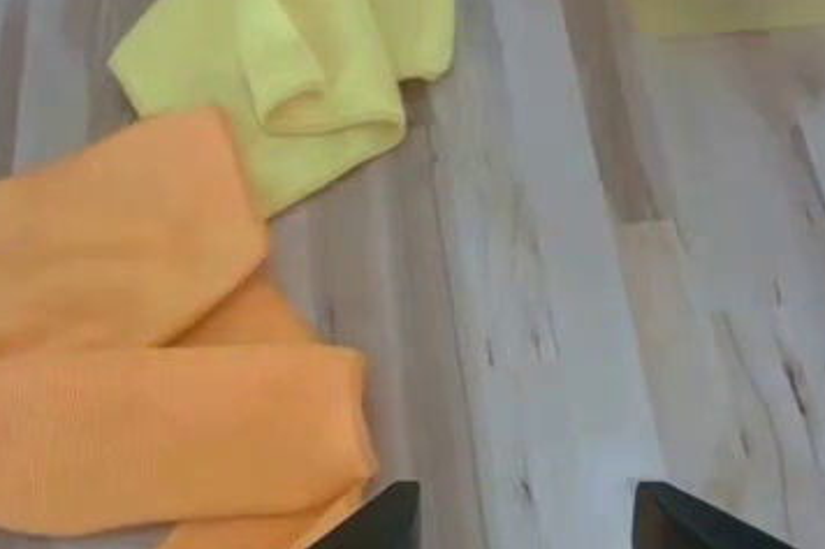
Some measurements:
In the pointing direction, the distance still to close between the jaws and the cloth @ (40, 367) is 26.3 centimetres.
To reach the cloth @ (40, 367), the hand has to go left.
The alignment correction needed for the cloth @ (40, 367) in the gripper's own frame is 22.3 centimetres to the left and 7.2 centimetres down.
